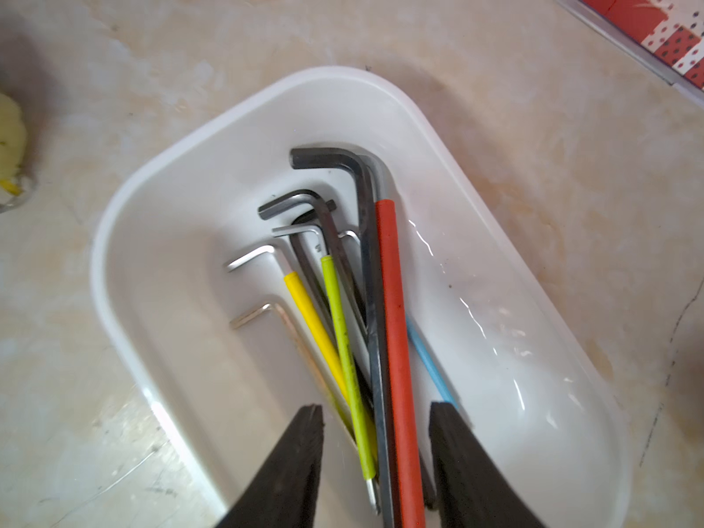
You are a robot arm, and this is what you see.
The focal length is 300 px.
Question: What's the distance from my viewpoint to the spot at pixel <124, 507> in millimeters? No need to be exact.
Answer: The camera is 184 mm from the spot at pixel <124, 507>.

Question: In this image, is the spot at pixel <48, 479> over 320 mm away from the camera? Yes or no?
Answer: No.

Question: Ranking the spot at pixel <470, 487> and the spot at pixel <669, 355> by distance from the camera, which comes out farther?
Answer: The spot at pixel <669, 355> is more distant.

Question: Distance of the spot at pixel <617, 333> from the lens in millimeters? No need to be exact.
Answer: I'd estimate 198 mm.

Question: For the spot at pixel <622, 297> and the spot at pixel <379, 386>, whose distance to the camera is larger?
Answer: The more distant is the spot at pixel <622, 297>.

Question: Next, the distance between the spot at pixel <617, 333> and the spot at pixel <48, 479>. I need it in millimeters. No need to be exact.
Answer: Looks like 373 mm.

